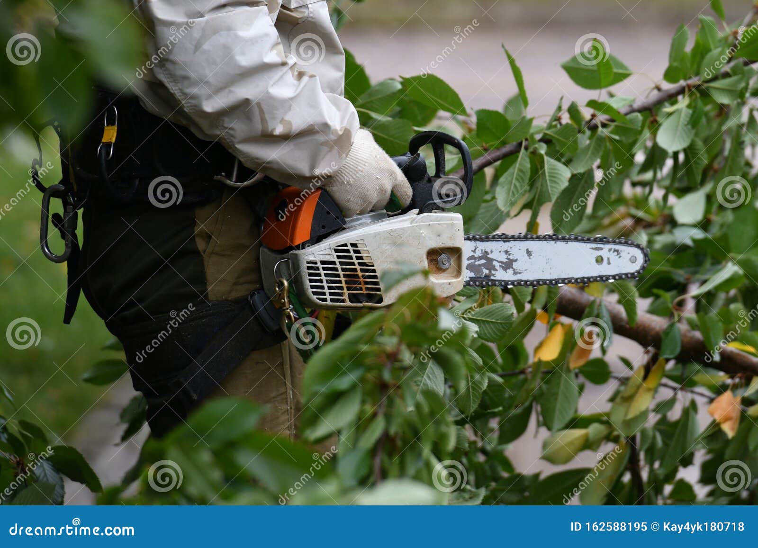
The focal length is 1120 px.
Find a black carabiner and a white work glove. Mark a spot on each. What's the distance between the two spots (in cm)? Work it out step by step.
Black carabiner: at (63, 223), depth ≈ 153.7 cm
White work glove: at (367, 179), depth ≈ 148.6 cm
Difference in the image plane ≈ 42.0 cm
Depth difference = 153.7 − 148.6 = 5.1 cm
Total distance = √(difference in the image plane² + depth difference²) = √(42.0² + 5.1²) = 42.3 cm
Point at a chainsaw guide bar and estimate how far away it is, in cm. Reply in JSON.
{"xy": [550, 259], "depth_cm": 166.1}
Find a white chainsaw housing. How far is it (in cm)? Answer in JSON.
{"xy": [373, 259], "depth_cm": 144.4}
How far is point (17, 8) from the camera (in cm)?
82.9
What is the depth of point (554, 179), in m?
1.766
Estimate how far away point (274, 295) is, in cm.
149.6
